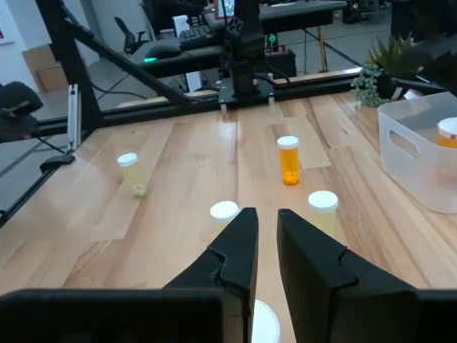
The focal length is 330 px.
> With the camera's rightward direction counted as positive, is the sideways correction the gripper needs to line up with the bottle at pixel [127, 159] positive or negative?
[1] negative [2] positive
[1] negative
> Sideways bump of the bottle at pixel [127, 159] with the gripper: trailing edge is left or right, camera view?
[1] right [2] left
[1] right
